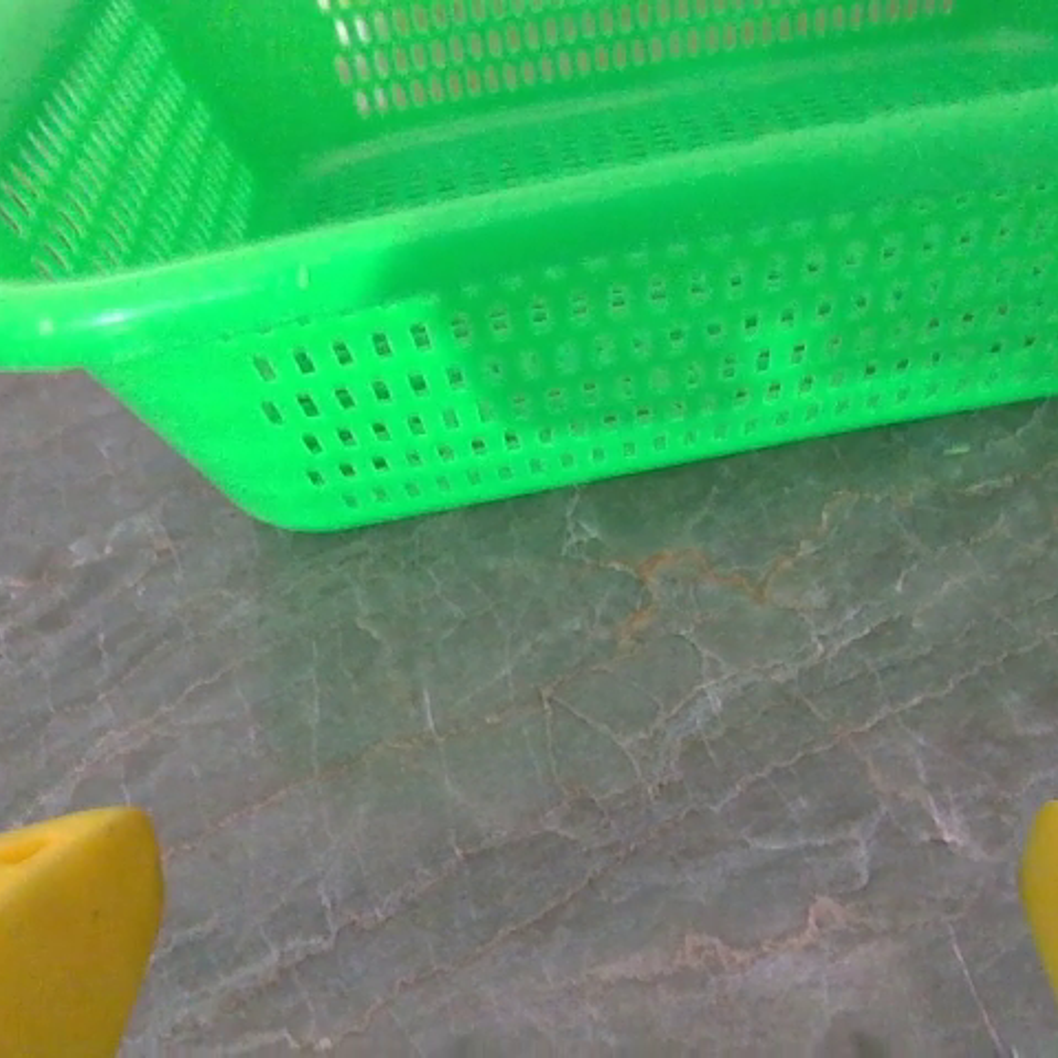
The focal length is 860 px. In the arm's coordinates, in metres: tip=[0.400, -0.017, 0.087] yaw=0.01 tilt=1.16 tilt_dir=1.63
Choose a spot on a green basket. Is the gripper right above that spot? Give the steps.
Green basket: pixel (424, 254)
Where the gripper would land: (640, 995)
Offset right in the image ≈ -0.019 m
Offset up in the image ≈ 0.074 m
Image right, in the arm's axes = (cos(yaw), sin(yaw)) = (cos(0.01), sin(0.01)) = (1.000, 0.010)
Image up, in the arm's axes = (-sin(yaw), cos(yaw)) = (-0.010, 1.000)
Move = offset right × image right + offset up × image up = -0.019 × (1.000, 0.010) + 0.074 × (-0.010, 1.000) = (-0.020, 0.074) m
New position = tip + move = (0.400, -0.017) + (-0.020, 0.074) = (0.380, 0.057) m
Distance to move = √((-0.020)² + 0.074²) = 0.077 m
Lined up (within 0.02 m)? 0.077 ≥ 0.02, so no
